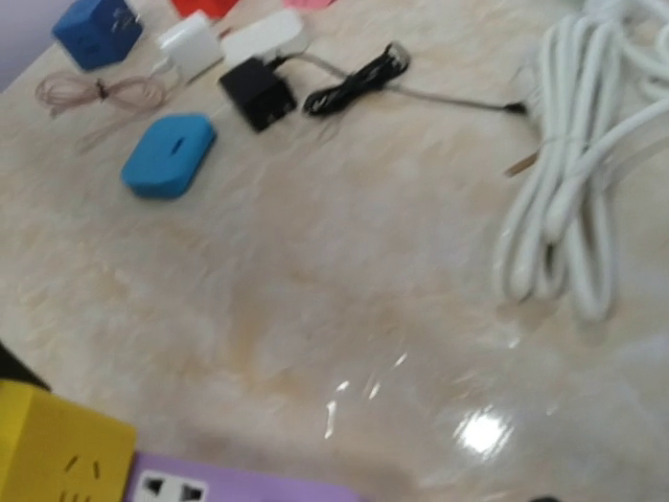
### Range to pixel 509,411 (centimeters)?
It's about 20 centimeters away.

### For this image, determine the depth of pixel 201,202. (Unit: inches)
I'd say 13 inches.

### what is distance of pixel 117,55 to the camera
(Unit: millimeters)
It's about 495 millimeters away.

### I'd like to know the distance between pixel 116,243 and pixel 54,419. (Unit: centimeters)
I'd say 19 centimeters.

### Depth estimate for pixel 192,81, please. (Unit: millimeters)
The depth is 425 millimeters.

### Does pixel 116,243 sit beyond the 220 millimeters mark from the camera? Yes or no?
Yes

